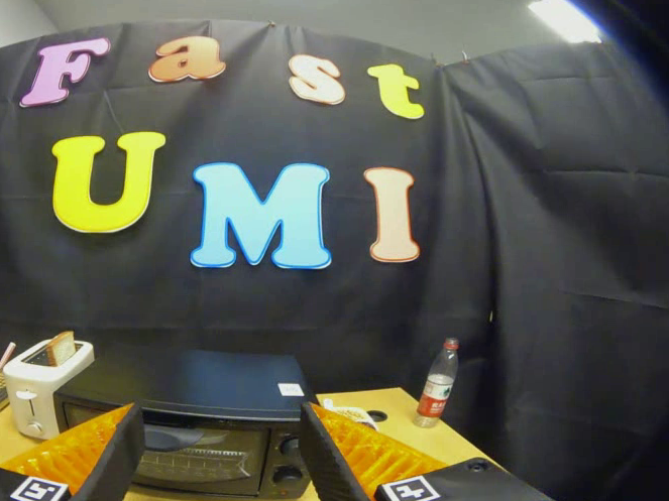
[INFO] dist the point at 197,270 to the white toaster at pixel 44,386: 0.511m.
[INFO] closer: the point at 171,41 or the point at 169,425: The point at 169,425.
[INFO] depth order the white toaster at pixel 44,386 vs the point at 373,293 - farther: The point at 373,293.
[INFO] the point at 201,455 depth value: 0.285m.
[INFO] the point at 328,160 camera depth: 0.910m.
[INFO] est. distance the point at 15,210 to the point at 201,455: 0.889m.
